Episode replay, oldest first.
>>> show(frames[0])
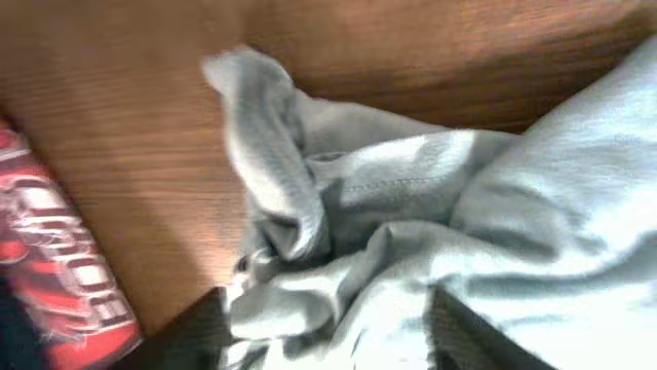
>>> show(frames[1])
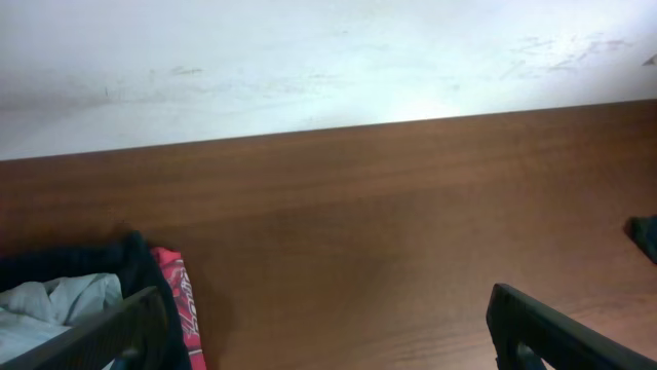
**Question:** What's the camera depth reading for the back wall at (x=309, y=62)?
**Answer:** 473 millimetres

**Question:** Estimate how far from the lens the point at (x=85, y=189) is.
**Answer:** 527 millimetres

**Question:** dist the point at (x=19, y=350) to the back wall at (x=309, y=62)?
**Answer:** 461 millimetres

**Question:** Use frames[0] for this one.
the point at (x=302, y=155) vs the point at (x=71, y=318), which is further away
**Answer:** the point at (x=71, y=318)

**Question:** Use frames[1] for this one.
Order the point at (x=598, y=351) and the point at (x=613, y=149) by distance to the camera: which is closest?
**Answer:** the point at (x=598, y=351)

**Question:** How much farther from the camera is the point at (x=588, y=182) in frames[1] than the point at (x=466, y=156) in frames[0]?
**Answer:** 578 millimetres

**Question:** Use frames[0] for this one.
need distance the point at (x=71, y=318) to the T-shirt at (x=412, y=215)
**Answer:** 185 millimetres

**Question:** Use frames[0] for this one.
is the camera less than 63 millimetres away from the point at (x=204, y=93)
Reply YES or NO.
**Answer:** NO

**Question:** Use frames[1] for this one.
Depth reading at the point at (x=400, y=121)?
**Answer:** 671 millimetres

